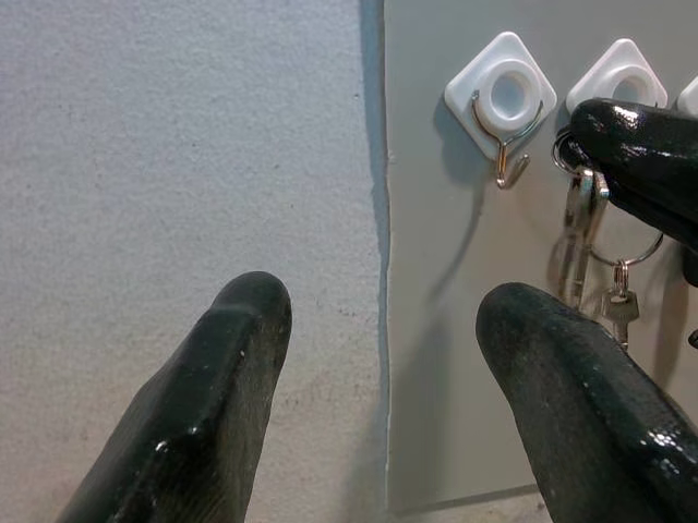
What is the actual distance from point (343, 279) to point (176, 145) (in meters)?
0.095

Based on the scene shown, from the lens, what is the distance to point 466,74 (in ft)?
0.657

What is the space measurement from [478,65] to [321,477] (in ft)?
0.721

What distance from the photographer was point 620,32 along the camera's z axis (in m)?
0.210

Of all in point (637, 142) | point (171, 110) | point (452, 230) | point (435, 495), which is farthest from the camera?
point (435, 495)

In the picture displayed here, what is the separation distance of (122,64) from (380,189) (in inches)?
4.66

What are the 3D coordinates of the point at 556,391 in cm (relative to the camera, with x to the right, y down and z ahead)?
(3.3, 2.1, 7.0)

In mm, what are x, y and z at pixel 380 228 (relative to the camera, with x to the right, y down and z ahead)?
(14, -16, 214)

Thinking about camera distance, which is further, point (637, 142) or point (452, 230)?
point (452, 230)

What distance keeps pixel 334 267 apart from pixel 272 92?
83 millimetres

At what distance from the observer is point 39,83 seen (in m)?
0.174

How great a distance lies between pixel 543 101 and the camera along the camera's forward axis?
0.694 ft

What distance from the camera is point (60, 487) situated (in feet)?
0.699

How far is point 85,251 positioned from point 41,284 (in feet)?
0.077

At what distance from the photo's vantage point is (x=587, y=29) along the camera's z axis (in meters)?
0.206

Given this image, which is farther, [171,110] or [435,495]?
[435,495]

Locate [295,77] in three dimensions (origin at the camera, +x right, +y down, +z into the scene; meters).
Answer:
(-0.024, -0.079, 0.193)

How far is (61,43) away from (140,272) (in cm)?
9.5

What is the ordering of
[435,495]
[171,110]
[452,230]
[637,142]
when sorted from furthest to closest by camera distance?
1. [435,495]
2. [452,230]
3. [171,110]
4. [637,142]

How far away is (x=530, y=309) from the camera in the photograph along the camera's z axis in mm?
85

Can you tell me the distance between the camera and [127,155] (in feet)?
0.607

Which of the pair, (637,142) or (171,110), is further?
(171,110)

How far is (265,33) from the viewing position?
0.187 metres
